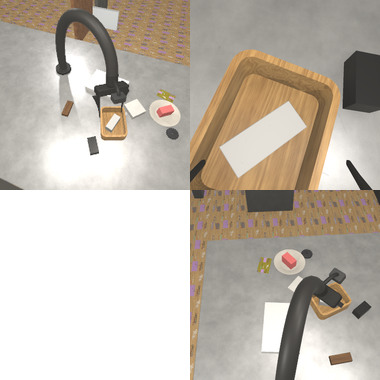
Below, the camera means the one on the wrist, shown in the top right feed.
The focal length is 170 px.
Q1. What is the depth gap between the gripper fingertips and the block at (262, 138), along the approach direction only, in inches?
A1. 1.4

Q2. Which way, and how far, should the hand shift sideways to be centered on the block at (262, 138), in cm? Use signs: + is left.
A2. 1.5

